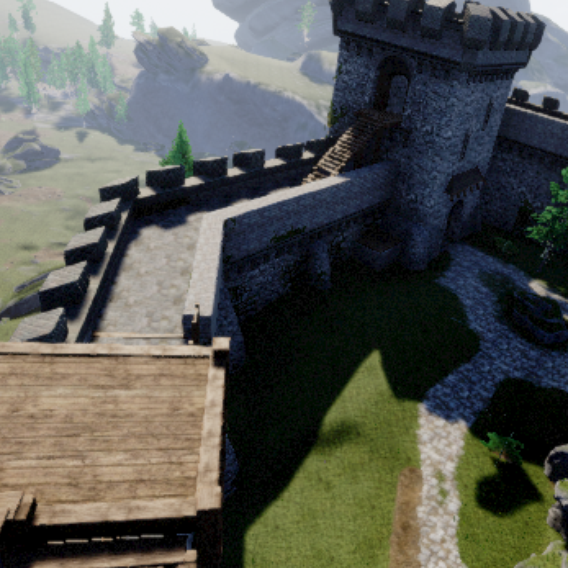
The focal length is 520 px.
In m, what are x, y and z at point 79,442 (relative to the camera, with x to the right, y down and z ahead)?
(-2.57, 2.07, 7.30)

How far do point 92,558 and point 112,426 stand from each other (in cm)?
181

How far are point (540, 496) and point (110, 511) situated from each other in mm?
20318

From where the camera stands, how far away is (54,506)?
643 centimetres

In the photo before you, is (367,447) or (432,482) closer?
(432,482)

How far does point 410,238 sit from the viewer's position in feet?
124

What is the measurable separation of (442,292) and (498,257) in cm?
905

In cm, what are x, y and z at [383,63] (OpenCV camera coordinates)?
(710, -1524, 3599)

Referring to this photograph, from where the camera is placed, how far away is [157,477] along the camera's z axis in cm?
688

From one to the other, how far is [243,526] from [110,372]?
52.3 ft

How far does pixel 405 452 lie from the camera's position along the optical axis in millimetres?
23298

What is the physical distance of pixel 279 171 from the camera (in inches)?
1340

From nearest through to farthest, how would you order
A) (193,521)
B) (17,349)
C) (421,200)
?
1. (193,521)
2. (17,349)
3. (421,200)

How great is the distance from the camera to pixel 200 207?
29.7m

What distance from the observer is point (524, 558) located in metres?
18.3

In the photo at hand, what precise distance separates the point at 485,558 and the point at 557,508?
364cm

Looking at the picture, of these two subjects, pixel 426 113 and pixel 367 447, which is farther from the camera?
pixel 426 113

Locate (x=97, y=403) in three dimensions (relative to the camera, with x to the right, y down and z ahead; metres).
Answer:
(-2.55, 1.70, 7.92)

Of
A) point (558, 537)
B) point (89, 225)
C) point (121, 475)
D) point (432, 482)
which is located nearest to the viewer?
point (121, 475)

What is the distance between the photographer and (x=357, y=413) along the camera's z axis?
84.1 feet

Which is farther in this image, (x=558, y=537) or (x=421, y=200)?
(x=421, y=200)

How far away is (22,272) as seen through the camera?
73.2 m

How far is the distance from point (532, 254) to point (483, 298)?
35.7 feet
